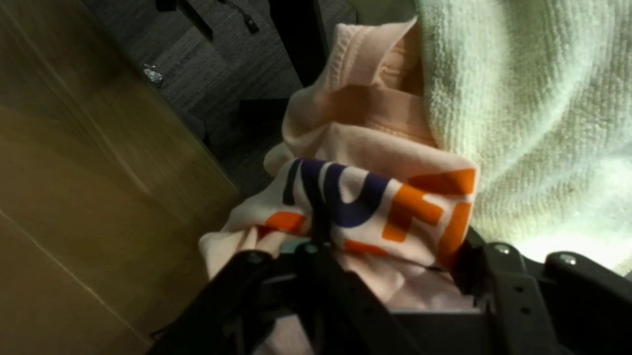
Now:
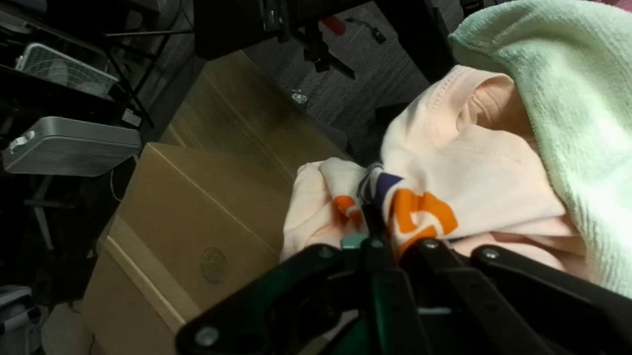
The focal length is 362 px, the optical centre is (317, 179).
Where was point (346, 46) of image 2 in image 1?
[215, 28]
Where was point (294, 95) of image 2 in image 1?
[146, 71]
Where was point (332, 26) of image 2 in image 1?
out of view
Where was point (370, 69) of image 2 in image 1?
[239, 58]
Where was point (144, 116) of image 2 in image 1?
out of view
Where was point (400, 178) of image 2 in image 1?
moved
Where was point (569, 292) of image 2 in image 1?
on the gripper
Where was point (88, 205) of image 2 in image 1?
out of view
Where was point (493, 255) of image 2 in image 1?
on the gripper
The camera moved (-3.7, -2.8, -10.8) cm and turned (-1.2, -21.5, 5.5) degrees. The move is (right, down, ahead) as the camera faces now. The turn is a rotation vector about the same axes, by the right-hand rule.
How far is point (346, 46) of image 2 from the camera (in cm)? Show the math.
In image 1: (215, 28)
Lens distortion: small
Without the rotation = (215, 28) rotated by (1.2, 21.5, -5.5) degrees = (339, 29)
Parallax in y = 29 - 46 = -17 px
Pixels from centre = 29 - 179 = -150 px
Depth = (focal length × move down - pixels from centre × move ahead) / parallax = (362 × (-2.8) - (-150) × (-10.8)) / (-17) = (-1013.6 - 1620) / (-17) = -2633.6 / (-17) = 154.9 cm
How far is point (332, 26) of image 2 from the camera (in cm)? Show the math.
In image 1: out of view, so can't triangulate
Estimated depth ≈ 62.6 cm
